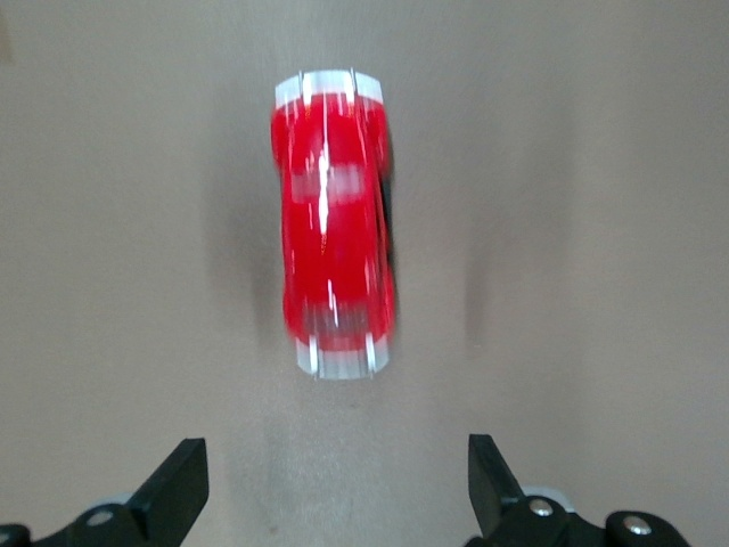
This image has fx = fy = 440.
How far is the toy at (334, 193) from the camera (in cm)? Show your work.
Actual span ≈ 11.9 cm
Edge pixels: (326, 71), (348, 378)
Apparent span = sqrt((348 - 326)^2 + (378 - 71)^2) = 308 px
Depth = focal length * actual span / apparent span = 440 * 11.9 / 308 = 17.0 cm
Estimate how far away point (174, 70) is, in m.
0.182
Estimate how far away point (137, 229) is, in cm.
19.0
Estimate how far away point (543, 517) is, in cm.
10.0
